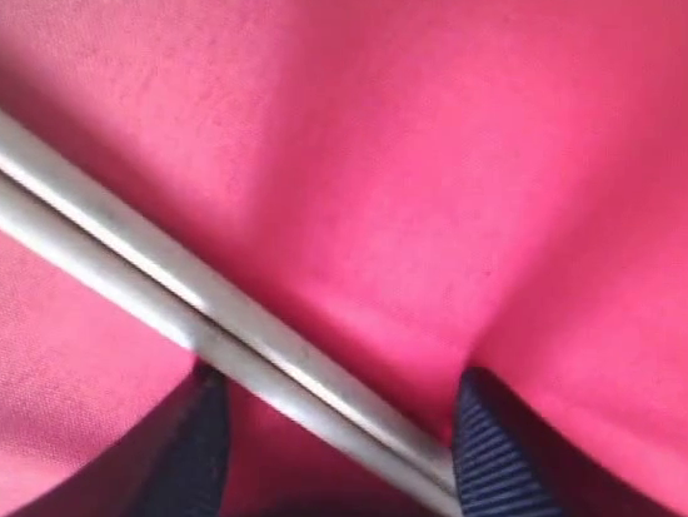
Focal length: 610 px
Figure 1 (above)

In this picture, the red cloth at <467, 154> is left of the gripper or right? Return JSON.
{"estimate": "right"}
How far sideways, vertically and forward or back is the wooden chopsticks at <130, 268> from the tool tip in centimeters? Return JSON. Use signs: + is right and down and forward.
{"right_cm": -3.5, "down_cm": -3.5, "forward_cm": -0.8}
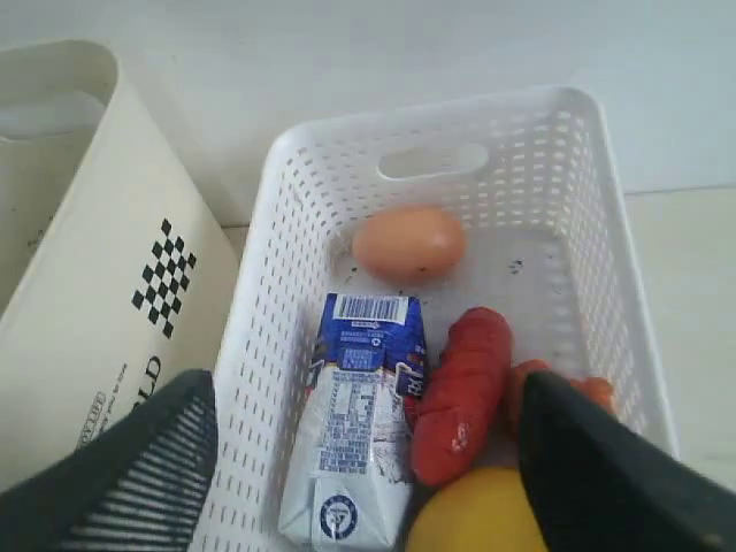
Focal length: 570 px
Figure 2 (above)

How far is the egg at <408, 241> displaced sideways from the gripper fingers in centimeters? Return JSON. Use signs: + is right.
{"right_cm": 2.2}
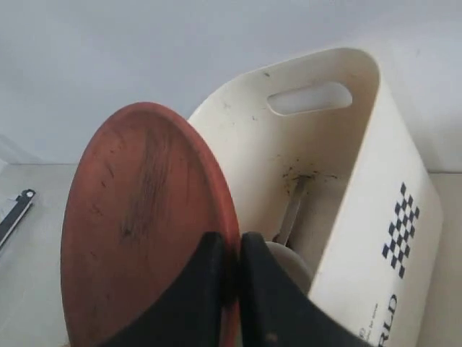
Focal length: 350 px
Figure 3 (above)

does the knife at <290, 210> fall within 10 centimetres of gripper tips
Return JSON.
{"estimate": false}
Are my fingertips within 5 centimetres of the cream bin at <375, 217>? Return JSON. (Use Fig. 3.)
{"estimate": false}
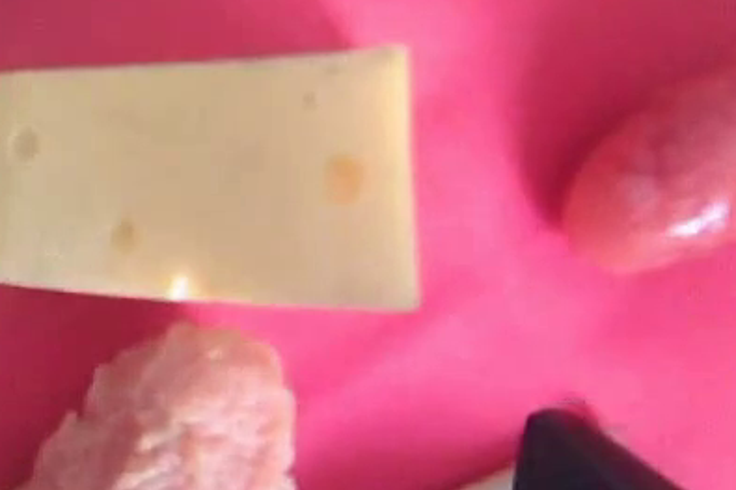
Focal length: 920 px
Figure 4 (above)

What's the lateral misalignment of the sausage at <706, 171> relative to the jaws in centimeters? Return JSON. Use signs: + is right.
{"right_cm": 7.1}
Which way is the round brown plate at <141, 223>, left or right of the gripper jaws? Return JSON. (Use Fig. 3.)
{"estimate": "left"}
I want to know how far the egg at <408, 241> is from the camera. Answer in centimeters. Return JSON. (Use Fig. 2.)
{"estimate_cm": 27.9}
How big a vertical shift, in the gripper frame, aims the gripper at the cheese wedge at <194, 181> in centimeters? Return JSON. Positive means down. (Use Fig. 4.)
{"down_cm": -3.6}
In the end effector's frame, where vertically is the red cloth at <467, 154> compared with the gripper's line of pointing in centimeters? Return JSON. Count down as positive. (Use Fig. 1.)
{"down_cm": -5.2}
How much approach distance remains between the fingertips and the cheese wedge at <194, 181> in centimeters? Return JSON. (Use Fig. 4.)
{"estimate_cm": 1.4}
